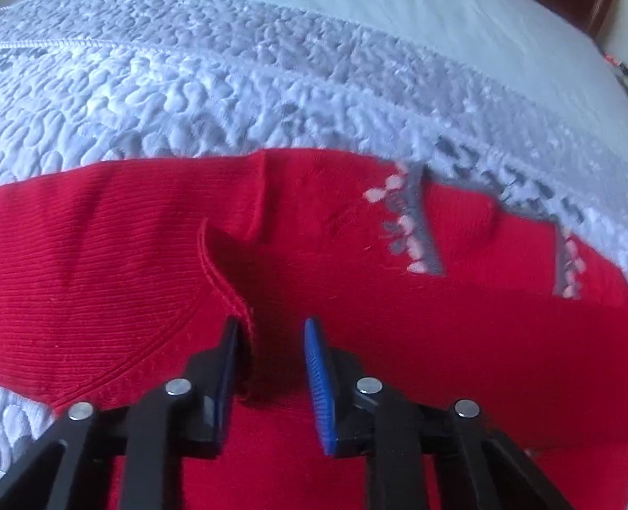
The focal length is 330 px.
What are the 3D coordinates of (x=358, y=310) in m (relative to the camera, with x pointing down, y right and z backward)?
(0.029, 0.023, -0.166)

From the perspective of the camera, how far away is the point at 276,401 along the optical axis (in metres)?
0.138

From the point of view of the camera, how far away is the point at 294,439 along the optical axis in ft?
0.430

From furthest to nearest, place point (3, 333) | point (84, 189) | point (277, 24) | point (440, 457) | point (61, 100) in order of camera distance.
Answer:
point (277, 24)
point (61, 100)
point (84, 189)
point (3, 333)
point (440, 457)

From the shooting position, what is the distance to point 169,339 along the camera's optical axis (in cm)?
13.9

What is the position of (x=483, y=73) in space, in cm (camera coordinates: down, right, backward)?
(-23.0, 23.0, -33.8)

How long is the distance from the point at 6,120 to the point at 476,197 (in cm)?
39.5

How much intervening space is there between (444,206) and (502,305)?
0.263ft

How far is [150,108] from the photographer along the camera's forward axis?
205mm

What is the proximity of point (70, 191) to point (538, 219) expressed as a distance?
357 millimetres

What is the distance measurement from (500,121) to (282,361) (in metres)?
0.331

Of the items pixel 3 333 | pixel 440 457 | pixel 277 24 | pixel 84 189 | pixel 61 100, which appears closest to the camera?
pixel 440 457

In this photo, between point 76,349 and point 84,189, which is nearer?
point 76,349

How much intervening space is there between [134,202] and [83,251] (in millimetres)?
41

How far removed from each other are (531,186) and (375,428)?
294 millimetres

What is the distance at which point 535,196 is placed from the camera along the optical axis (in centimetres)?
25.5

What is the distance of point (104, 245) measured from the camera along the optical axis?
0.149 meters

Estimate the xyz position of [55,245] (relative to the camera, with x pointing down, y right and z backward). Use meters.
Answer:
(-0.004, -0.142, -0.140)

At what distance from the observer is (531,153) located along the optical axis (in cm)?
28.4

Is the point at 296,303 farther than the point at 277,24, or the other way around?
the point at 277,24

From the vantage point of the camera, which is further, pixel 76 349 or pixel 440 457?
pixel 76 349

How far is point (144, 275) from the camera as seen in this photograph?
14.9 cm

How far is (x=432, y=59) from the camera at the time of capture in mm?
323
